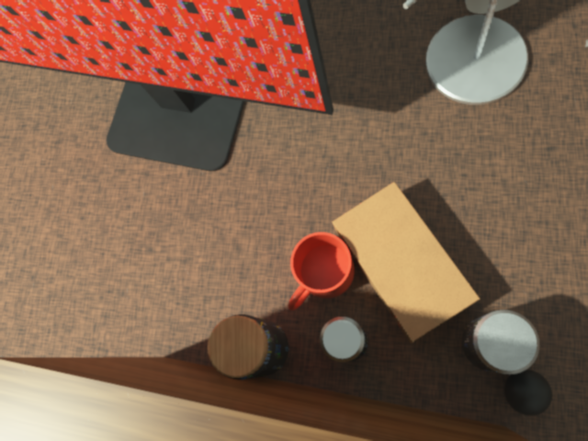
**Question:** Estimate the true distance between the ball at pixel <528, 392> and the jar at pixel <247, 347>. Round it.
**Answer:** 14 inches

**Question:** Does the monitor at pixel <178, 58> appear closer to the camera than the mug at pixel <321, 267> in this picture? Return a boolean.
**Answer:** true

**Question:** distance from the mug at pixel <321, 267> to pixel <405, 158>? Round it.
**Answer:** 8 inches

**Question:** Is pixel <76, 209> set back farther from the camera than the jar at pixel <247, 347>? Return a boolean.
**Answer:** true

**Question:** Given pixel <78, 363> and the ball at pixel <528, 392>, return the one closer to the camera.
**Answer:** pixel <78, 363>

